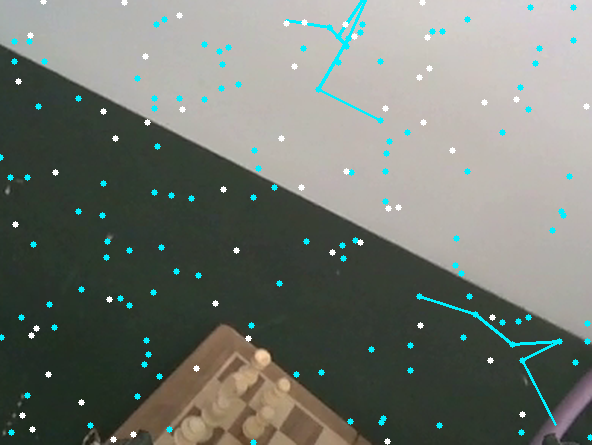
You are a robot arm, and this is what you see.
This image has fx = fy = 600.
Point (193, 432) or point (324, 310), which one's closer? Point (193, 432)
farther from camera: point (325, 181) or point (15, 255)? Point (325, 181)
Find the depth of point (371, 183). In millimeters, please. 756 mm
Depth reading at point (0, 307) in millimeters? 425 mm
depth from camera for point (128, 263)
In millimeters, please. 513 mm
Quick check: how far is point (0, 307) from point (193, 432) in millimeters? 175 mm
